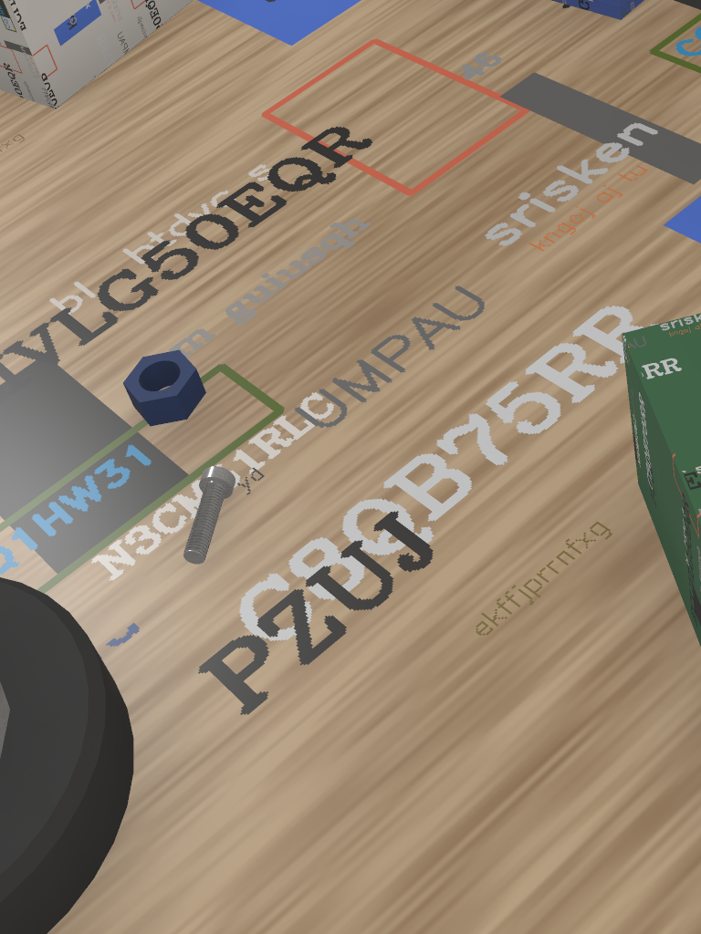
The camera sees the nut at (160, 378) at a depth of 57.9 cm.
The 3D distance between the nut at (160, 378) and the bolt at (208, 511) comes to 8.2 cm.
Comparing the bolt at (208, 511) with the point at (214, 270), the nearer to the camera is the bolt at (208, 511).
Relative to the camera, the point at (679, 393) sits at a depth of 42.5 cm.
The point at (454, 612) appears at a camera distance of 47.9 cm.
The camera is separated from the point at (680, 574) by 45.3 cm.
